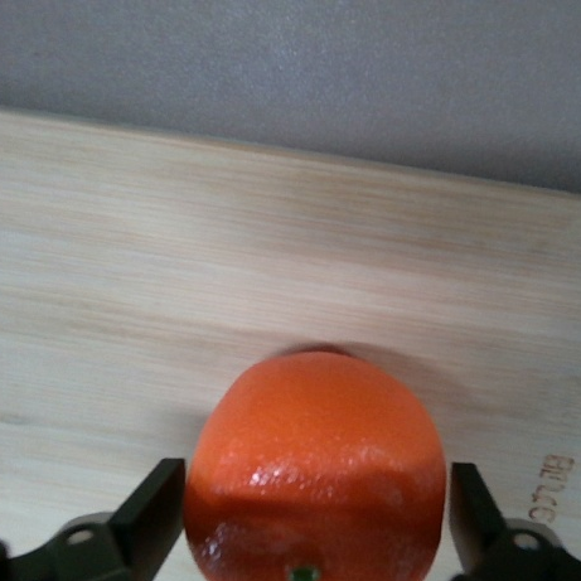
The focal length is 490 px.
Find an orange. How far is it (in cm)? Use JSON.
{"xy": [315, 490], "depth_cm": 11.5}
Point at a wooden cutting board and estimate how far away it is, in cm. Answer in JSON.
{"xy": [125, 267], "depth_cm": 15.5}
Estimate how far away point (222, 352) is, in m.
0.163
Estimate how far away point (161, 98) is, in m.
0.146
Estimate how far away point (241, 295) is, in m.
0.155
